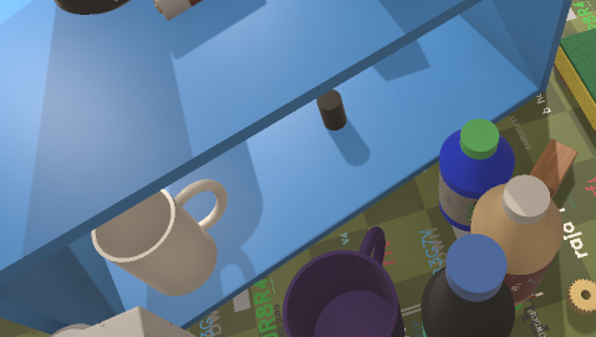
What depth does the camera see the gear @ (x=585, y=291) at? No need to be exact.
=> 451 mm
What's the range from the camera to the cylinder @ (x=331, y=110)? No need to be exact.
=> 546 mm
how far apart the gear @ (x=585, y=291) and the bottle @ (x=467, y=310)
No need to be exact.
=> 222 mm
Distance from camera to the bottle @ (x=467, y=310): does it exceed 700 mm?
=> No
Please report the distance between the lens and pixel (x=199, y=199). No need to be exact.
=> 577 mm
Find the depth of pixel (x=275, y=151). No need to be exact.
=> 584 mm
